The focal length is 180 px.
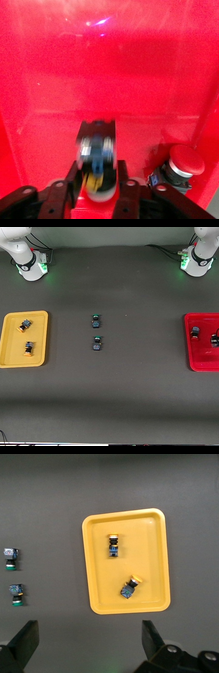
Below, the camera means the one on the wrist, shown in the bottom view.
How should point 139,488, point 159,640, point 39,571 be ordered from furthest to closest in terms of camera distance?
point 39,571 > point 139,488 > point 159,640

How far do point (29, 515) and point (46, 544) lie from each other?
0.393 ft

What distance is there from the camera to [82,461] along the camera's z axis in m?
0.586

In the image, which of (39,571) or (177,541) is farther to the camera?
(39,571)

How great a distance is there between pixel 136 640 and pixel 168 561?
301 mm

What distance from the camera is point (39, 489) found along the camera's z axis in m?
0.605

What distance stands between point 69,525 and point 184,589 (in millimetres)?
448

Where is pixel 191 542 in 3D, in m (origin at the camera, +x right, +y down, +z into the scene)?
(0.267, -0.069, 0.590)

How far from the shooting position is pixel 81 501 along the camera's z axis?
60.0 cm

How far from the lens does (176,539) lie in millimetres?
592

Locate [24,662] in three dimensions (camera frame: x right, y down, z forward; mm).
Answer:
(-60, 70, 120)

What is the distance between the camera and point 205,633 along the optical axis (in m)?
0.615

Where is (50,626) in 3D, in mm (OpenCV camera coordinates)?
(-225, 237, 652)

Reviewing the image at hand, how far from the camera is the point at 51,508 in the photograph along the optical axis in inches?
23.97

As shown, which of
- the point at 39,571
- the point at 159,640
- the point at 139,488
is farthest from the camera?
the point at 39,571

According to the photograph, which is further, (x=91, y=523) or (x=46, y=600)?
(x=46, y=600)

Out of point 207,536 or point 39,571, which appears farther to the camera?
point 39,571

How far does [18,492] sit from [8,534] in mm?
159

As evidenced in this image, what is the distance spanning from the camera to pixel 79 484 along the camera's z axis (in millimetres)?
595

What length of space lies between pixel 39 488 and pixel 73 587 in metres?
0.367

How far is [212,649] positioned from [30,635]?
0.682m

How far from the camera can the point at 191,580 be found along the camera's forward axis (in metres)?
0.601

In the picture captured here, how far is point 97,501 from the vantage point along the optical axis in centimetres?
59.7
